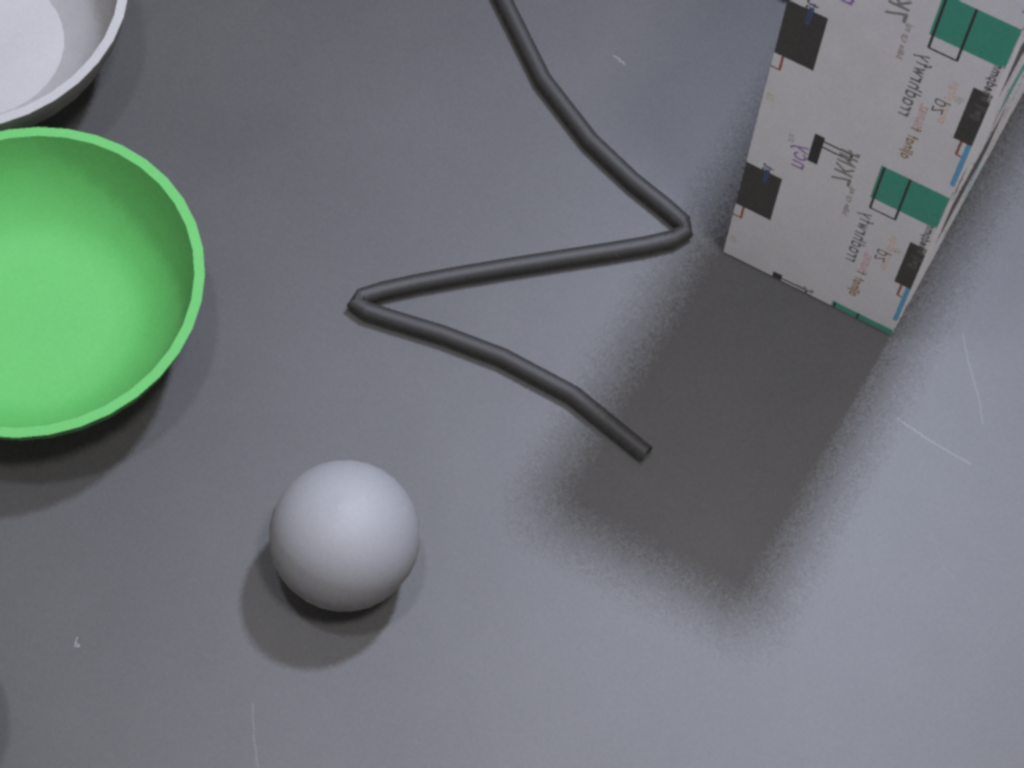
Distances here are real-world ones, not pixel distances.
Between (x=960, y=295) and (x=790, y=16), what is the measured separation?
0.149 meters

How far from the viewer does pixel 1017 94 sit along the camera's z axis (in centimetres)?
68.7

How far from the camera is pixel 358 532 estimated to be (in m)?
0.602

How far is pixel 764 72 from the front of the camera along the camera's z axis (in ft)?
2.365

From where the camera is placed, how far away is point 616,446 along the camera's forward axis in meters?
0.661

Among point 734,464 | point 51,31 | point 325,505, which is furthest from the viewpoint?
point 51,31

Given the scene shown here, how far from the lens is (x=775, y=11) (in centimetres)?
73.1

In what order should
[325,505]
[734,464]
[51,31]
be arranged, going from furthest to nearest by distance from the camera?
[51,31] > [734,464] > [325,505]

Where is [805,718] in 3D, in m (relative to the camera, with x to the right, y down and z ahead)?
(0.084, 0.095, 0.627)

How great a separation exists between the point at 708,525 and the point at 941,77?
6.24 inches

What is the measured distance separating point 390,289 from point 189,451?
0.079 meters

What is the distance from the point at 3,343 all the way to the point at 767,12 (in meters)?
0.272

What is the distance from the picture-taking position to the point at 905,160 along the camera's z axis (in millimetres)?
600

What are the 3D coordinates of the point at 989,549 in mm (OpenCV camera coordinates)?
(142, 49, 651)

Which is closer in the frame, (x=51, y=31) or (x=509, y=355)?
(x=509, y=355)

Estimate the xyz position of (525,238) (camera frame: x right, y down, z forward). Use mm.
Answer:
(4, -46, 691)

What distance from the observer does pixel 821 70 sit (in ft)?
1.923

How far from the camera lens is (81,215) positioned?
2.224 feet

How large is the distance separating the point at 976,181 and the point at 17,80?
310 millimetres

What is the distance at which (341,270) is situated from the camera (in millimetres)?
684

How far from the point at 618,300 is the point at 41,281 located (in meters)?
0.178

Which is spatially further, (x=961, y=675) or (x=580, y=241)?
(x=580, y=241)
